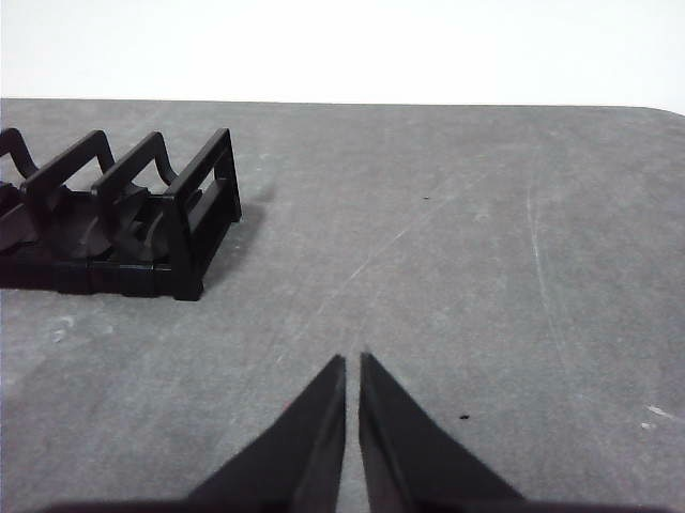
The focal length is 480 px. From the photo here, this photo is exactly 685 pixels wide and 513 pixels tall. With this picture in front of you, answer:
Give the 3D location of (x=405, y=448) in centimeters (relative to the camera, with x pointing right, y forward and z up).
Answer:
(0.9, 7.8, -3.1)

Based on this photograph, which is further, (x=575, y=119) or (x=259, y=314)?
(x=575, y=119)

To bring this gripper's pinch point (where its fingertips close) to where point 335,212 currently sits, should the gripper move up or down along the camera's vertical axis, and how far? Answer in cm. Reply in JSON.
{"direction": "up", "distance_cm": 6.8}

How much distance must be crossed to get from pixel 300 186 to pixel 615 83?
49.6 centimetres

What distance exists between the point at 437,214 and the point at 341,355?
189 millimetres

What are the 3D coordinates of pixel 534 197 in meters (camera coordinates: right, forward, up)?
(0.173, 0.457, 0.055)

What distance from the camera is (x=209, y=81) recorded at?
2.250ft

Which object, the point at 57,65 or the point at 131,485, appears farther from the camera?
the point at 57,65

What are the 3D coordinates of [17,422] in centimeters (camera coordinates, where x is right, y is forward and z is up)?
(-16.8, 24.3, -8.5)

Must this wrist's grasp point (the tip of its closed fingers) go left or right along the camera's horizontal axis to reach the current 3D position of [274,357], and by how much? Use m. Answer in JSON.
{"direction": "left", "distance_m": 0.046}

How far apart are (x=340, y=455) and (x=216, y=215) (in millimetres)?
295

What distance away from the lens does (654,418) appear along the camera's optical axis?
0.250 meters

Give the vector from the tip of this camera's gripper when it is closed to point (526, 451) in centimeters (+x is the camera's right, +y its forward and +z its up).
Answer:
(8.3, 11.1, -6.5)

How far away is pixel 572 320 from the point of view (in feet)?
1.024

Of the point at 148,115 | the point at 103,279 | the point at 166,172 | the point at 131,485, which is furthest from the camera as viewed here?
the point at 148,115

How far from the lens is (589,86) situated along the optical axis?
67.7 cm

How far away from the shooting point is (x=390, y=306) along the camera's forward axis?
322 mm

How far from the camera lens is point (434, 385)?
26.7 cm

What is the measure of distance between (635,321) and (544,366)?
82 millimetres

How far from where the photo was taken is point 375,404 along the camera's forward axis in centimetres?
9.4

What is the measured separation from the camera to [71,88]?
69.5 centimetres

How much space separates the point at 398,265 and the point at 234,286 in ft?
0.395

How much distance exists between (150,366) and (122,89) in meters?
0.557

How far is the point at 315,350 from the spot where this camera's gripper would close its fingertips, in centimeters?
16.8

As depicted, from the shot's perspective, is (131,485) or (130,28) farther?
(130,28)

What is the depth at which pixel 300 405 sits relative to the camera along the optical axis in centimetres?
9.4

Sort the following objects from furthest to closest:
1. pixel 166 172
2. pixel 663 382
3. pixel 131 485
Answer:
pixel 166 172
pixel 663 382
pixel 131 485
